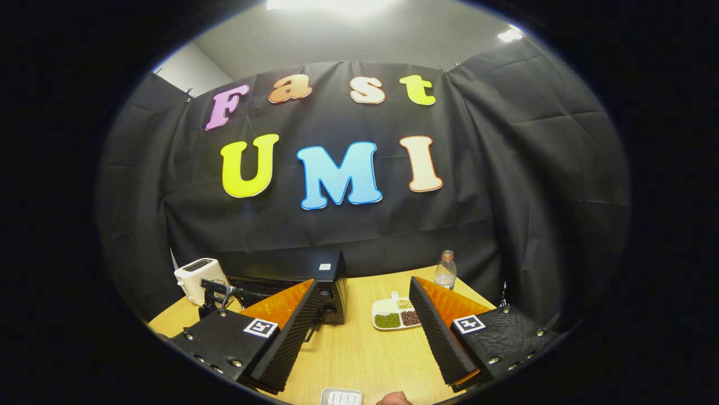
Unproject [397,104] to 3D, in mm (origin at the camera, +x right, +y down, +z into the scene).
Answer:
(174, -558, 735)

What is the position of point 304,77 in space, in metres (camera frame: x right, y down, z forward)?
(-0.303, -0.777, 0.692)

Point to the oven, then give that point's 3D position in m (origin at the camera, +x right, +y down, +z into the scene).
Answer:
(329, 280), at (-0.073, 0.192, 0.374)

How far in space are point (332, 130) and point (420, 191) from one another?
0.481 m

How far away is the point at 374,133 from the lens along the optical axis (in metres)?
0.724

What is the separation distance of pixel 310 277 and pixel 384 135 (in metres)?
0.676

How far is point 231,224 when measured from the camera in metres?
0.673

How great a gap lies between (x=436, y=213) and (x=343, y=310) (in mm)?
571

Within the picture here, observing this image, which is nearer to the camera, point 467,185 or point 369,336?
point 369,336

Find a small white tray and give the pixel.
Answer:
(342, 397)

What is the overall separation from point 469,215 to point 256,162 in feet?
3.312

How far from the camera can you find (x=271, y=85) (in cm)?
67.3

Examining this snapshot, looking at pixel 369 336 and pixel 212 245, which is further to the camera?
pixel 212 245

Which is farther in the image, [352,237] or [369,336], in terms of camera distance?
[352,237]

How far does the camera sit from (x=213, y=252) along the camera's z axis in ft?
2.161

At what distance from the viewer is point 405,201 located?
72.9cm

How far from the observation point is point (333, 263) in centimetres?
46.5

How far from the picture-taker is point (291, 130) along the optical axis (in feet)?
2.279

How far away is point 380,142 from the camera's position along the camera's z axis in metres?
0.725
